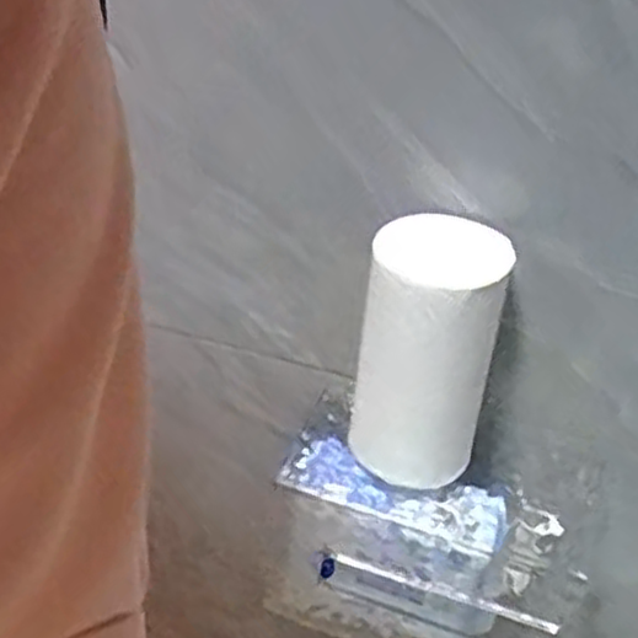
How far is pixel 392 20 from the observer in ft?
1.383

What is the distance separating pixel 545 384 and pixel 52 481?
0.307 metres

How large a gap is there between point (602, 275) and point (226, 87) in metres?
0.210

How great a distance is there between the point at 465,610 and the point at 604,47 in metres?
0.294

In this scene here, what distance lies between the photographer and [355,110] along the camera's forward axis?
0.451 m

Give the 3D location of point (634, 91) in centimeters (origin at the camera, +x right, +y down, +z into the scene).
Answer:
(13.8, -9.9, 40.1)

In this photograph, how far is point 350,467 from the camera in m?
0.505

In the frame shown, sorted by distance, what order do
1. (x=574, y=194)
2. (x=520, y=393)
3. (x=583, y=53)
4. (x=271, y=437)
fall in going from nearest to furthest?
(x=583, y=53) → (x=574, y=194) → (x=520, y=393) → (x=271, y=437)

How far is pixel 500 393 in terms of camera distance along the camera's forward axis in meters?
0.515

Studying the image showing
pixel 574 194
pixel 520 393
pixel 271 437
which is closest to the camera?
pixel 574 194

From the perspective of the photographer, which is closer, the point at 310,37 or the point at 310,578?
the point at 310,37

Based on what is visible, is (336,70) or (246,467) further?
(246,467)

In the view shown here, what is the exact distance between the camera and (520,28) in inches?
15.97

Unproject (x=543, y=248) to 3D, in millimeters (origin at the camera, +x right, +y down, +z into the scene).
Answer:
(113, -35, 464)

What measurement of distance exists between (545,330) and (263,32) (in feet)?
0.692

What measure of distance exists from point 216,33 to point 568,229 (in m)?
0.195

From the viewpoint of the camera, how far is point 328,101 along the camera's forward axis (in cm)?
45.0

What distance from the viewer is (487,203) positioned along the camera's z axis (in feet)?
1.513

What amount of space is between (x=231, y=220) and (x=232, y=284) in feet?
0.149

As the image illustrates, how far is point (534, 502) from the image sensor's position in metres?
0.520

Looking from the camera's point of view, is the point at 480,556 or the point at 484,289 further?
the point at 480,556

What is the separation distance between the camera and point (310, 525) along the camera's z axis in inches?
19.87

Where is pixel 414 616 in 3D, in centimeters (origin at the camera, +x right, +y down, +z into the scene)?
(5.3, 16.4, 50.9)
